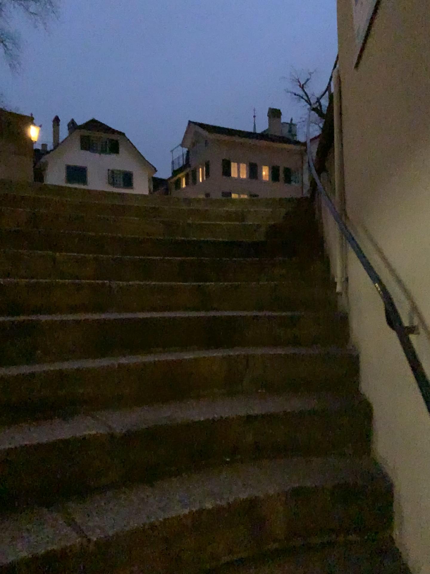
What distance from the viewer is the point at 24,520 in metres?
1.24

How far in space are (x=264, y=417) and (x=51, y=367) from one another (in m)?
0.85

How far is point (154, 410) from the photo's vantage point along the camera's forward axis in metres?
1.75

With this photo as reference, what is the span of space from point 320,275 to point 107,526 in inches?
84.2

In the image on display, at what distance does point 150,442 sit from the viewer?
1.64 meters

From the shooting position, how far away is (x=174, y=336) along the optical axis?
7.63 ft

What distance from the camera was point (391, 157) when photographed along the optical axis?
1.48 meters

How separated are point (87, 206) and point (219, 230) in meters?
1.02

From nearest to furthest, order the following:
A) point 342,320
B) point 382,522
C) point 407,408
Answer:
point 407,408 < point 382,522 < point 342,320

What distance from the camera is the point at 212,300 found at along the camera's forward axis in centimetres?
268

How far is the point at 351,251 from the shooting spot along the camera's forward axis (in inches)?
88.8

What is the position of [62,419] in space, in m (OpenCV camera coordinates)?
(-0.51, 0.47, 1.62)

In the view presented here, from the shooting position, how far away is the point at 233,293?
9.10 ft

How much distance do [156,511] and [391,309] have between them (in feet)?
2.78

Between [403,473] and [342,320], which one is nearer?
[403,473]

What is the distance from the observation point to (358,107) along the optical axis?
1982 mm

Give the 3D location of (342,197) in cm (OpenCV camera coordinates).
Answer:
(63, -41, 234)

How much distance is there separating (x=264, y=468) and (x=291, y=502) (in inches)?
5.8

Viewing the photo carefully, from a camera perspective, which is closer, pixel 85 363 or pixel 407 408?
pixel 407 408

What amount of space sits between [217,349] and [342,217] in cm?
90

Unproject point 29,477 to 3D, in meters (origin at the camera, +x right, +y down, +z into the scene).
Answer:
(-0.54, 0.58, 1.40)

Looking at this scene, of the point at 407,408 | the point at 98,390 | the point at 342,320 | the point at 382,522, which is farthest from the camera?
the point at 342,320

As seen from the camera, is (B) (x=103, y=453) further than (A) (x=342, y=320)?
No
